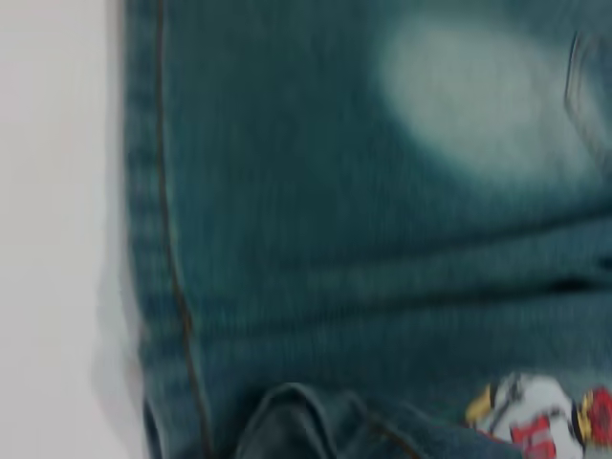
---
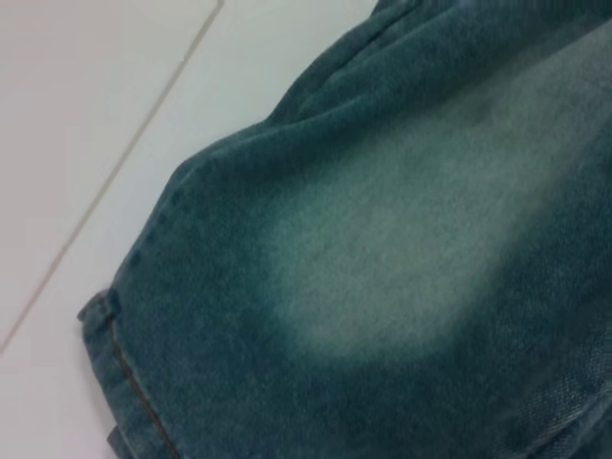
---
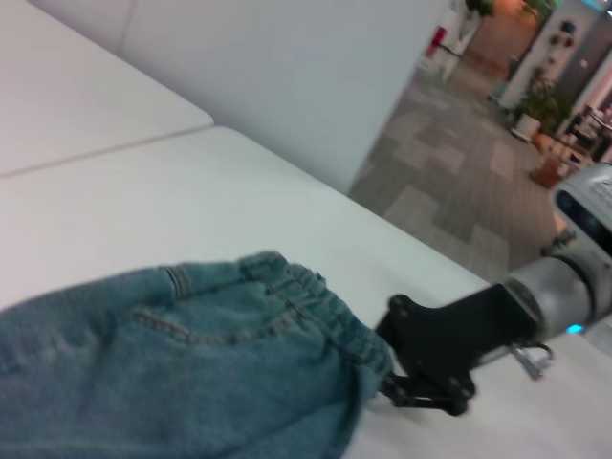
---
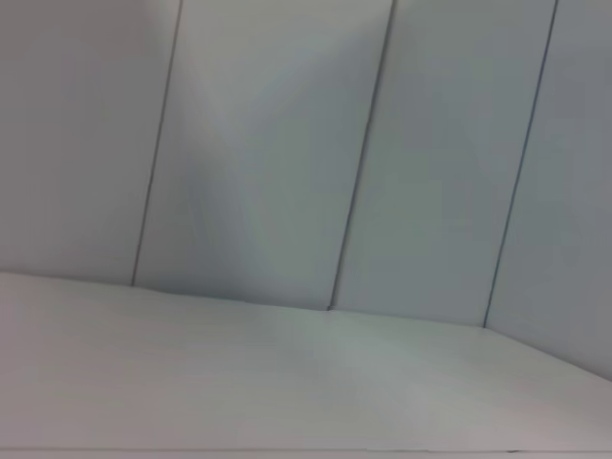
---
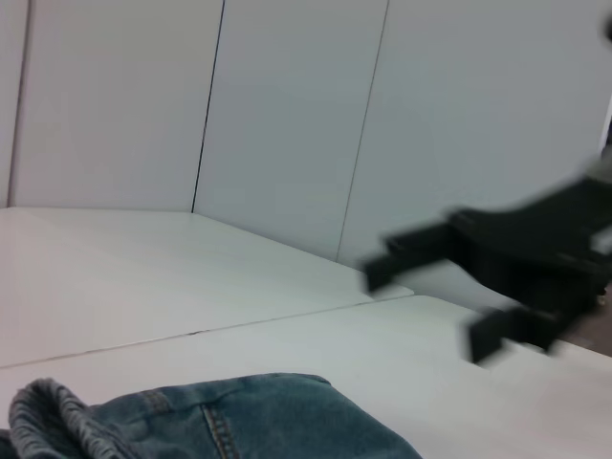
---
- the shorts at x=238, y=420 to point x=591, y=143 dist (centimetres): 67
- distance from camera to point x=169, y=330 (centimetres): 58
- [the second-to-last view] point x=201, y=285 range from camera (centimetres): 107
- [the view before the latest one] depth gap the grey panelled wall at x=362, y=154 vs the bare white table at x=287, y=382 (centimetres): 47
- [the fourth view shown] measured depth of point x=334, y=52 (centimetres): 110
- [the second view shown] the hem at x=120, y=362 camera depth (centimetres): 27
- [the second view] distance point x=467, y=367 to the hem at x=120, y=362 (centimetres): 15
